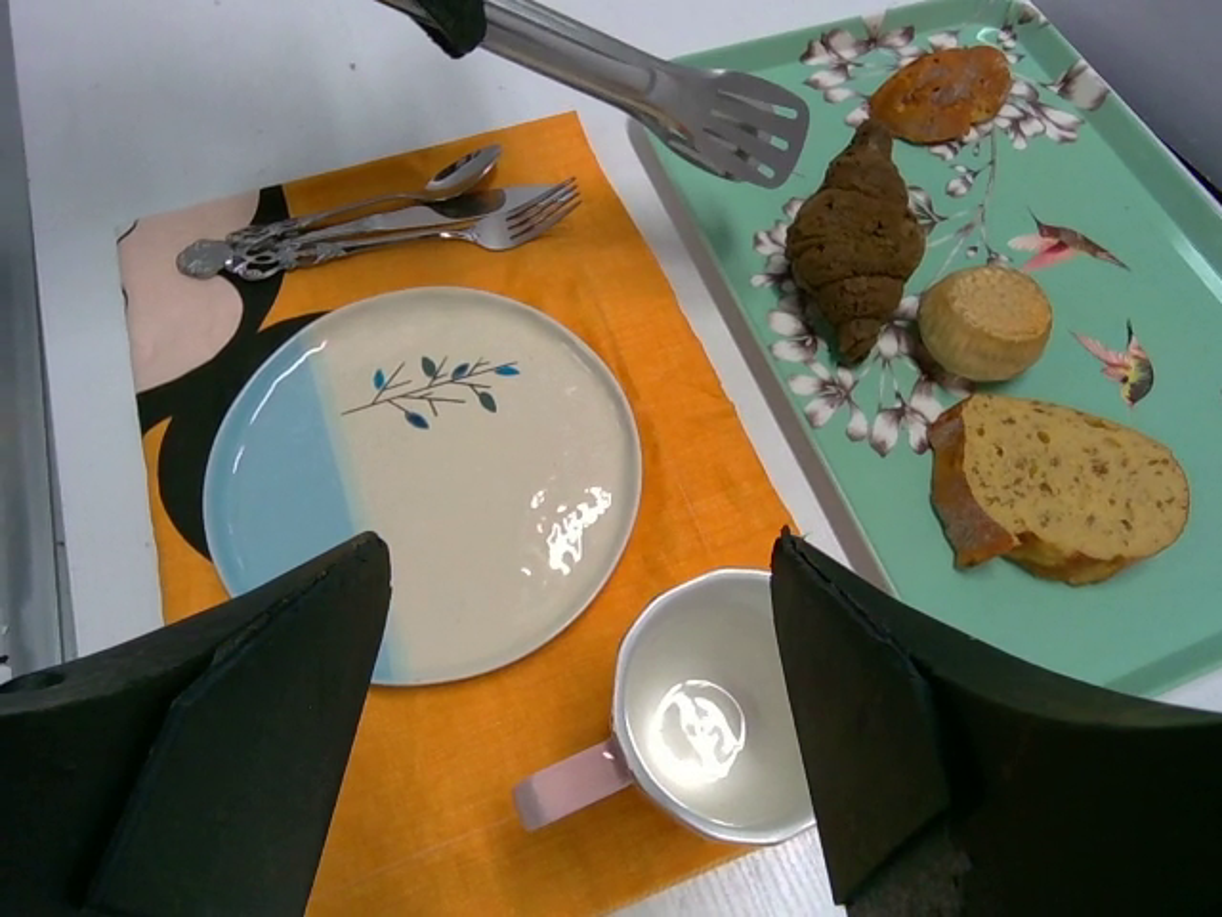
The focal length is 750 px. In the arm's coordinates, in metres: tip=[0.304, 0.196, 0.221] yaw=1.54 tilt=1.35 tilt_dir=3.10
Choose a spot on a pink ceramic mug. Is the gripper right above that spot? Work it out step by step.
Pink ceramic mug: pixel (701, 721)
Spot straight below the gripper: (569, 710)
Error right in the image: about 0.056 m
Error up in the image: about -0.005 m
Image right, in the arm's axes = (cos(yaw), sin(yaw)) = (cos(1.54), sin(1.54)) = (0.031, 1.000)
Image up, in the arm's axes = (-sin(yaw), cos(yaw)) = (-1.000, 0.031)
Move = error right * image right + error up * image up = 0.056 * (0.031, 1.000) + (-0.005) * (-1.000, 0.031) = (0.007, 0.056) m
New position = tip + move = (0.304, 0.196) + (0.007, 0.056) = (0.311, 0.252) m
Distance to move = sqrt(0.007^2 + 0.056^2) = 0.056 m
Lined up (within 0.02 m)? 0.056 >= 0.02, so no
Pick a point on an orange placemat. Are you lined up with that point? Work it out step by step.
Orange placemat: pixel (426, 841)
Spot straight below the gripper: (569, 710)
Error right in the image: about -0.055 m
Error up in the image: about -0.052 m
Image right, in the arm's axes = (cos(yaw), sin(yaw)) = (cos(1.54), sin(1.54)) = (0.031, 1.000)
Image up, in the arm's axes = (-sin(yaw), cos(yaw)) = (-1.000, 0.031)
Move = error right * image right + error up * image up = -0.055 * (0.031, 1.000) + (-0.052) * (-1.000, 0.031) = (0.050, -0.057) m
New position = tip + move = (0.304, 0.196) + (0.050, -0.057) = (0.354, 0.139) m
Distance to move = sqrt(0.050^2 + (-0.057)^2) = 0.076 m
Lined up (within 0.02 m)? 0.076 >= 0.02, so no
